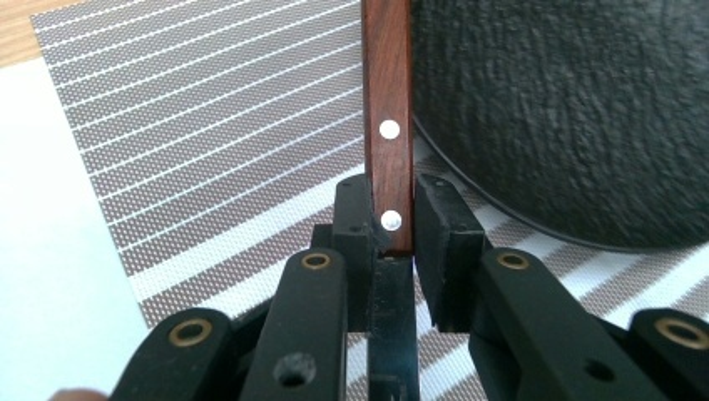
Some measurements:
Let me know the depth of the wooden handle at x=387, y=126. [centimeters] Answer: around 9.7 centimetres
What's the z-distance of the surface at x=495, y=179 from the camera (centimeters)? Answer: around 15.5 centimetres
Let me know the depth of the surface at x=121, y=241. [centimeters] Answer: around 15.1 centimetres
Estimate depth: the surface at x=490, y=309. [centimeters] Answer: around 6.8 centimetres
From where this photo was taken, how far away is the surface at x=517, y=116 (centimeters)? Answer: around 17.7 centimetres
Say the depth of the surface at x=393, y=191. [centimeters] Answer: around 9.5 centimetres
